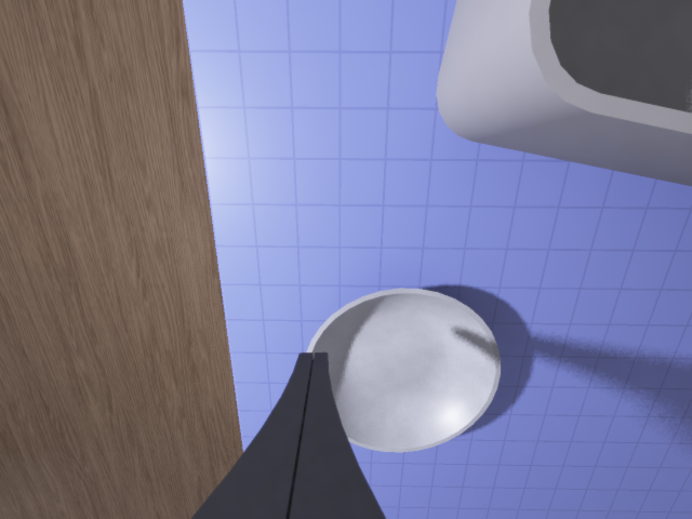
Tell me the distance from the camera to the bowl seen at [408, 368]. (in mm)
197
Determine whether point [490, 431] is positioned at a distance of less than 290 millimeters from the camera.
Yes.
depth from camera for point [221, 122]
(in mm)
155
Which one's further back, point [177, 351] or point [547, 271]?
point [177, 351]
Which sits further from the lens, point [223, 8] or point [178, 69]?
point [178, 69]
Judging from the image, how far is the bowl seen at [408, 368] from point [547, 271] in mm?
110
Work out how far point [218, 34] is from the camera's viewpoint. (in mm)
143
